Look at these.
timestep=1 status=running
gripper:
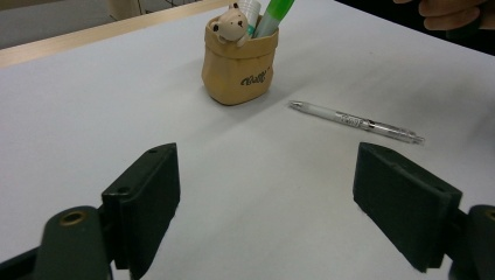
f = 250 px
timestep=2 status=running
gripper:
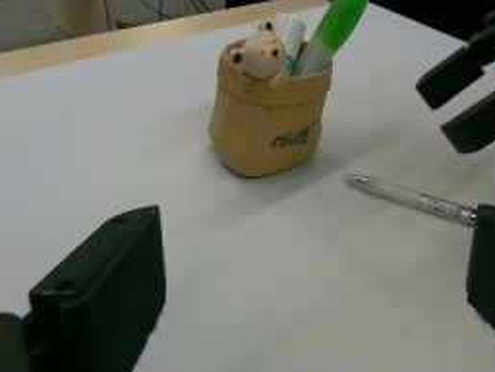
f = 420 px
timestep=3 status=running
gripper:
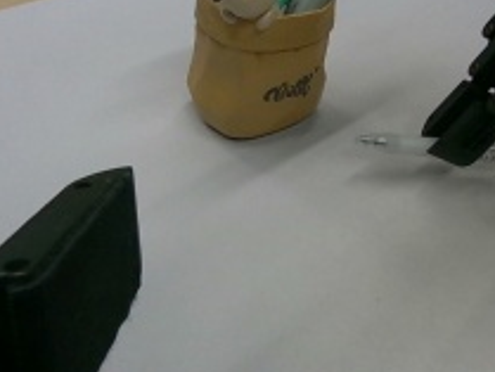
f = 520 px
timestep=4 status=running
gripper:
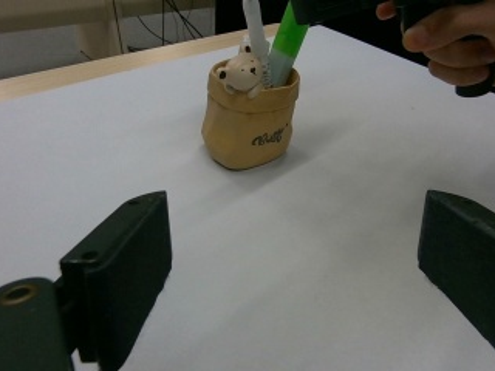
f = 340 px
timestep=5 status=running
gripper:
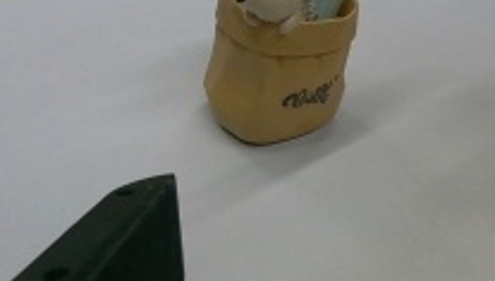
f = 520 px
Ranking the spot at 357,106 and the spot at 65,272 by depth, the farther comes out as the spot at 357,106.
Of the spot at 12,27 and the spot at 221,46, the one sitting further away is the spot at 12,27.
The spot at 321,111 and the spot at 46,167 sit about 14.9 cm from each other.
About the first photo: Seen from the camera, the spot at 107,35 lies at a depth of 42.1 cm.
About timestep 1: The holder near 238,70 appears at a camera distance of 26.0 cm.
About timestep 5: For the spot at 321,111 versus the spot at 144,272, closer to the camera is the spot at 144,272.
